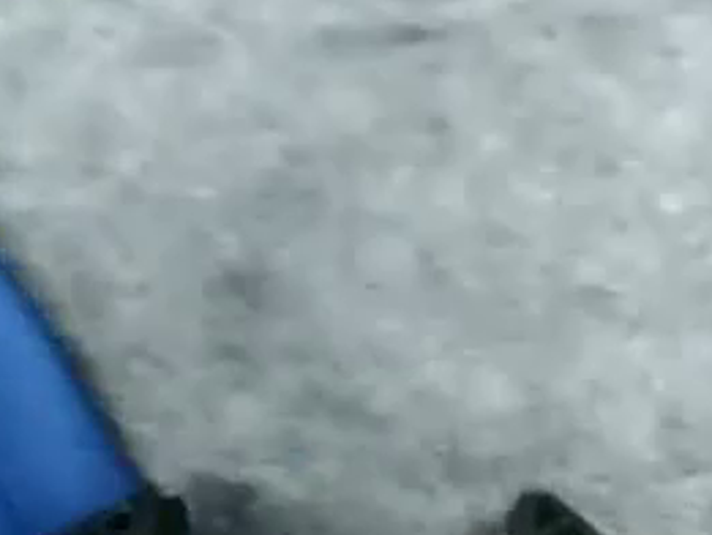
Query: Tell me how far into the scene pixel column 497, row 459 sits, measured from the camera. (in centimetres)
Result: 11.7 centimetres
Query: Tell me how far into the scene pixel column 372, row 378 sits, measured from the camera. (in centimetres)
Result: 11.3 centimetres
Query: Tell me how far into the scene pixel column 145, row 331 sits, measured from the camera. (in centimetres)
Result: 11.3 centimetres
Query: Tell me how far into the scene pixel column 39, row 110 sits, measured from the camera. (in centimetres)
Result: 10.2 centimetres
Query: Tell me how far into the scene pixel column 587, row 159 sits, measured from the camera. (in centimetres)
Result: 10.1 centimetres
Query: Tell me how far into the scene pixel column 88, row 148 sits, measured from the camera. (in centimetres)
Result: 10.4 centimetres
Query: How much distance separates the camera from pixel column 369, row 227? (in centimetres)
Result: 10.6 centimetres
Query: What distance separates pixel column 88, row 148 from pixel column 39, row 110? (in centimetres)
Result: 0.5 centimetres
